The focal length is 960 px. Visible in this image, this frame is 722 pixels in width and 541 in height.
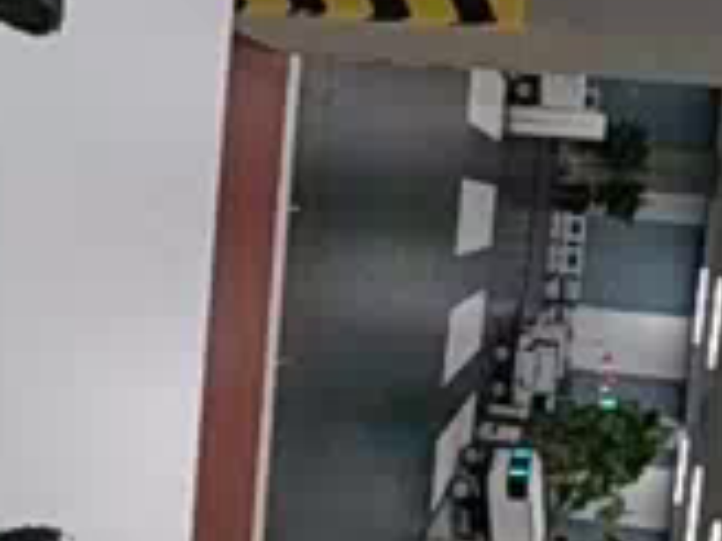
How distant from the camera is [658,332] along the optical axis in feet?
39.74

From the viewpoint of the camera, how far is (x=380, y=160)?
435.0 cm

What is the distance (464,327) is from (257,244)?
14.399ft

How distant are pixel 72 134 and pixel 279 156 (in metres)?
2.71

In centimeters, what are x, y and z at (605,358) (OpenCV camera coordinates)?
(322.2, 115.7, 1230.7)

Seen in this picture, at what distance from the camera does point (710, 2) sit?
1.88 metres

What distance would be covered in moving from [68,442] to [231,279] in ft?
8.00

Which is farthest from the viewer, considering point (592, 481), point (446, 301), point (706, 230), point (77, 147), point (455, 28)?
point (706, 230)

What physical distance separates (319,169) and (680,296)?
9.56 metres

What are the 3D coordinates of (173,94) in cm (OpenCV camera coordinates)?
(-9.0, -8.6, 47.7)

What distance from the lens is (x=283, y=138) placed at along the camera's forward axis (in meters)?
3.13

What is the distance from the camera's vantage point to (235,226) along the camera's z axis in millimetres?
2818

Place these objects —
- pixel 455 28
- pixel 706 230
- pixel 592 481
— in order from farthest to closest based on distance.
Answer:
pixel 706 230 > pixel 592 481 > pixel 455 28

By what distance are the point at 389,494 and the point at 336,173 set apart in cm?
227.1

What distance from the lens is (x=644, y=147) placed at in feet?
39.85

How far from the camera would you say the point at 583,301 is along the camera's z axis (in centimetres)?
1236.8

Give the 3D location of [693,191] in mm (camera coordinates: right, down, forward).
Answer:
(4291, -1023, 11971)

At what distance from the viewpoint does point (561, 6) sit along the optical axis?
1.97 metres

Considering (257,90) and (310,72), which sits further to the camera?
(310,72)

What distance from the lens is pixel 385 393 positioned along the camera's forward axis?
16.314 feet

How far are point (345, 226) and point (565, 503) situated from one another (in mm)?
5580

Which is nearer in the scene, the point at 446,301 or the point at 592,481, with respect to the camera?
the point at 446,301

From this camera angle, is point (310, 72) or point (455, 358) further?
point (455, 358)
